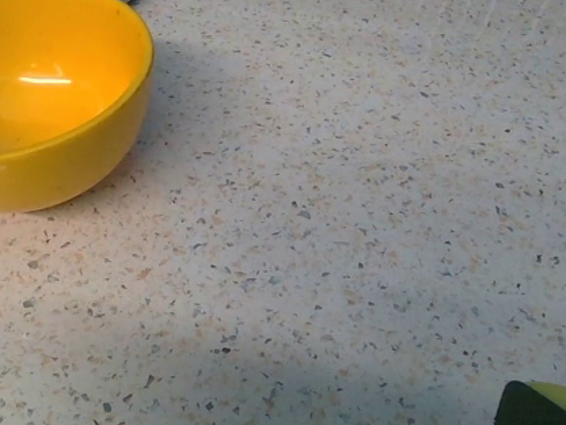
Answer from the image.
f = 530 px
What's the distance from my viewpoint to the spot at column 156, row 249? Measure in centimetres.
20.8 centimetres.
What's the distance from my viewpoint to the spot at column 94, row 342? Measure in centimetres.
18.0 centimetres.
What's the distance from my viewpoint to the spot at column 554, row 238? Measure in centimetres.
23.0 centimetres.
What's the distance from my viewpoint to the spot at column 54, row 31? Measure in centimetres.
22.5 centimetres.
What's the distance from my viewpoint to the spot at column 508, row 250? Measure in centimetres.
22.4 centimetres.
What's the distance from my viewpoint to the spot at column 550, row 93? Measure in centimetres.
29.6 centimetres.
